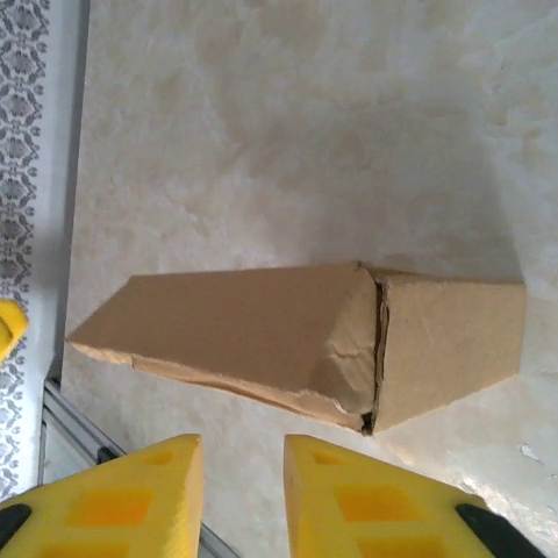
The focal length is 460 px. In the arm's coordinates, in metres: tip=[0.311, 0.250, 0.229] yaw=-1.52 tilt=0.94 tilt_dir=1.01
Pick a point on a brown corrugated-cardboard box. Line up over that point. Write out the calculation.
Brown corrugated-cardboard box: at (350, 345)
Going straight down, the gripper lands at: (548, 358)
Error right in the image ≈ -0.010 m
Error up in the image ≈ 0.019 m
Image right, in the arm's axes = (cos(yaw), sin(yaw)) = (cos(-1.52), sin(-1.52)) = (0.051, -0.999)
Image up, in the arm's axes = (-sin(yaw), cos(yaw)) = (0.999, 0.051)
Move = error right × image right + error up × image up = -0.010 × (0.051, -0.999) + 0.019 × (0.999, 0.051) = (0.018, 0.011) m
Target = tip + move = (0.311, 0.250) + (0.018, 0.011) = (0.329, 0.261) m
Distance to move = √(0.018² + 0.011²) = 0.021 m
Already lined up (within 0.02 m)? 0.021 ≥ 0.02, so no
